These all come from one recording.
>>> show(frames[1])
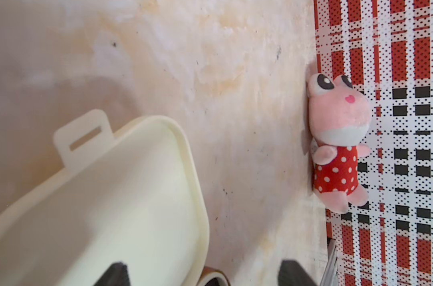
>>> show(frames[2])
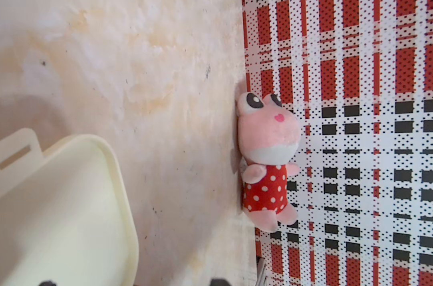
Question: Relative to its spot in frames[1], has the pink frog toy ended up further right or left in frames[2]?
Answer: left

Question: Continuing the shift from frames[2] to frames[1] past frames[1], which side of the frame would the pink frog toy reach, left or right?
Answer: right

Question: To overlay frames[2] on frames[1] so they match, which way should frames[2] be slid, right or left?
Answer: right

